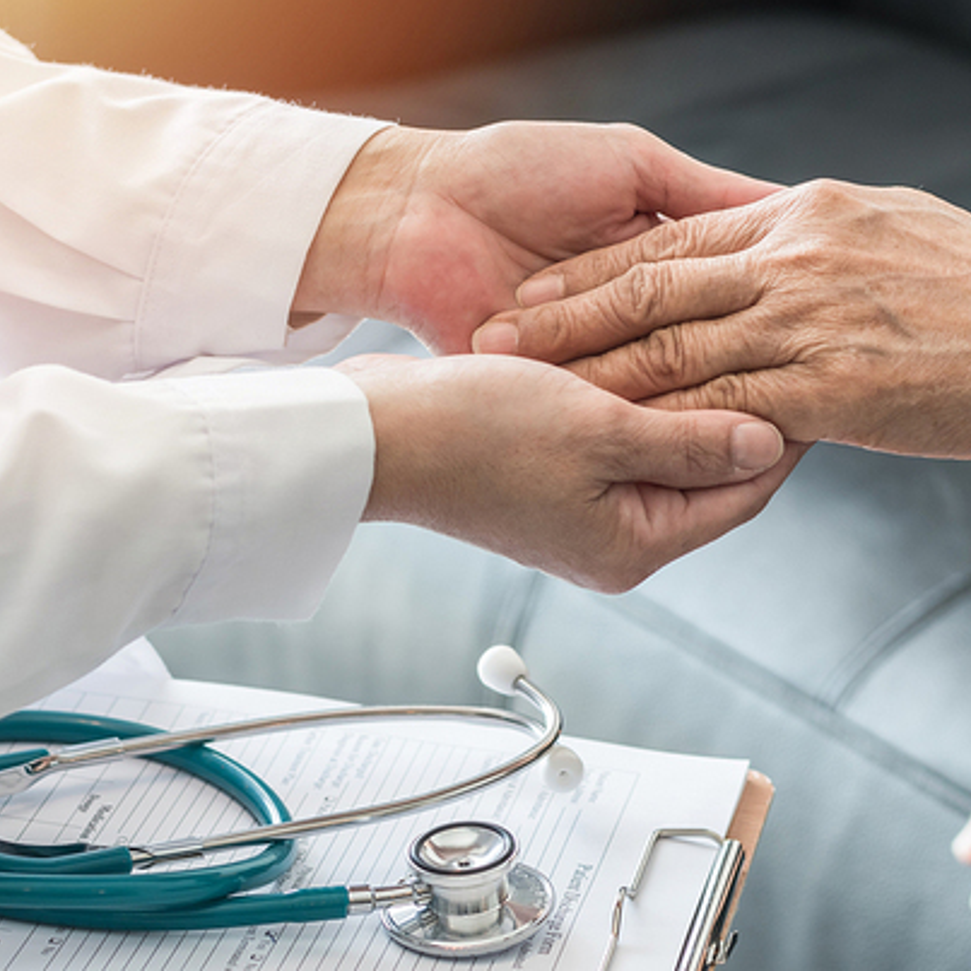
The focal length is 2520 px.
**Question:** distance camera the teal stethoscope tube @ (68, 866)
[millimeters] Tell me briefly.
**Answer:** From the viewpoint of this photo, the teal stethoscope tube @ (68, 866) is 685 millimeters away.

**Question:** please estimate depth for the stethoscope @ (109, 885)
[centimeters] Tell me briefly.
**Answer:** The camera sees the stethoscope @ (109, 885) at a depth of 67.4 centimeters.

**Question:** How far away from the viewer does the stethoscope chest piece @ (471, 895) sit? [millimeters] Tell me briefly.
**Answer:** In this image, the depth of the stethoscope chest piece @ (471, 895) is roughly 689 millimeters.

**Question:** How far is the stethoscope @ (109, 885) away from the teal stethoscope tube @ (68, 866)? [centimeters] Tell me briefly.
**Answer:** As the crow flies, the stethoscope @ (109, 885) to the teal stethoscope tube @ (68, 866) is 1.7 centimeters.

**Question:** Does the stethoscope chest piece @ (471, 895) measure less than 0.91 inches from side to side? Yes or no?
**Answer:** No

